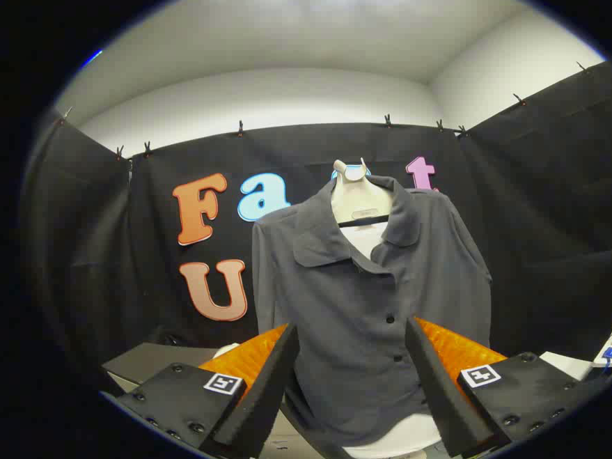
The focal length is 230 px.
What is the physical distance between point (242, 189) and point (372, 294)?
2.954 feet

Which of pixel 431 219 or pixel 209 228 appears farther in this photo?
pixel 209 228

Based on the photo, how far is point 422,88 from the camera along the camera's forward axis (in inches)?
61.76

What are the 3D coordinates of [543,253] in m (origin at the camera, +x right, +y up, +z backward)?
(1.119, -0.135, -0.633)

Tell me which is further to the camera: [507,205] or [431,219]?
[507,205]

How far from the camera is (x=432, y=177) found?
1.099m

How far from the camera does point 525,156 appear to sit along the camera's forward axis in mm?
707

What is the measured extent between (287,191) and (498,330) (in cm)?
146.6

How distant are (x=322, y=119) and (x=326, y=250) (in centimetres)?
135.9

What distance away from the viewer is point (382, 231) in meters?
0.389

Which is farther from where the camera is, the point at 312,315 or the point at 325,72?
the point at 325,72

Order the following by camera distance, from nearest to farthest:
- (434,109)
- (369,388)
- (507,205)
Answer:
1. (369,388)
2. (507,205)
3. (434,109)

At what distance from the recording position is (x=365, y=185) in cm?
43.4

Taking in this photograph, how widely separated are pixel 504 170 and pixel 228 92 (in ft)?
6.510

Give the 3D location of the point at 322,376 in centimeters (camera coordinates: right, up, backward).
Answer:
(1.3, -29.7, -32.4)

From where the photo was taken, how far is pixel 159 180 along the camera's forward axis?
3.473 ft

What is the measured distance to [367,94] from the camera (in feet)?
4.857

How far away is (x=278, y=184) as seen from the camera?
1.082 metres

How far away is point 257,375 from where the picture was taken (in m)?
0.083

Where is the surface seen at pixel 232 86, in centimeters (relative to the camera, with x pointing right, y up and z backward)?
(-66.2, 128.4, -140.7)

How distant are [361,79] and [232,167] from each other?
4.744 ft

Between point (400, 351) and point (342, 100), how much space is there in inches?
69.42

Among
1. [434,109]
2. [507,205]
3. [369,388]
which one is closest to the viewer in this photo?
[369,388]
